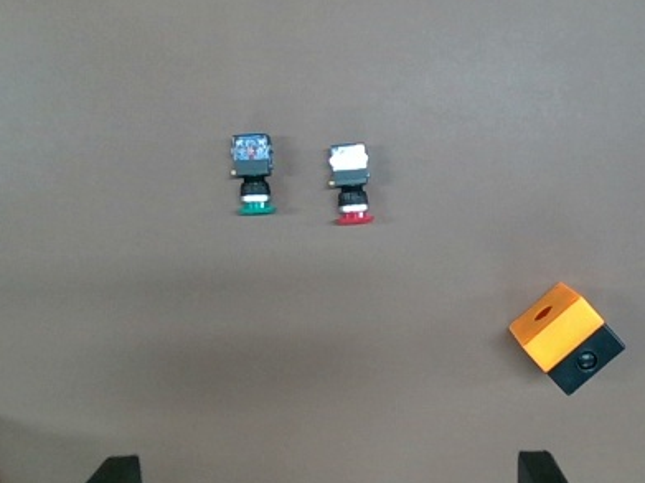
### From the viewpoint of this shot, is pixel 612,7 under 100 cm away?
yes

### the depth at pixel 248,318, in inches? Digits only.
26.5

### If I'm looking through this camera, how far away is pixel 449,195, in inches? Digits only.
25.0

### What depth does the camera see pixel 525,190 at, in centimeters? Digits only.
62.7

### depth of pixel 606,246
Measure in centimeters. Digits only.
62.6

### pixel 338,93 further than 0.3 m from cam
yes

